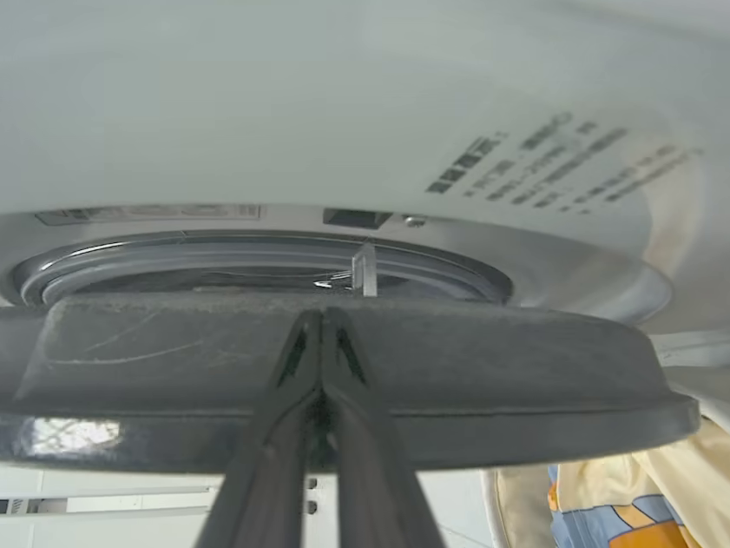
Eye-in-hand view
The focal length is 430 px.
* **point-to-point distance pixel (610, 516)–pixel (608, 478) (cm):** 2.9
* **pixel (595, 489) camera depth (cm):** 38.2
* **pixel (587, 499) camera range (cm):** 38.8
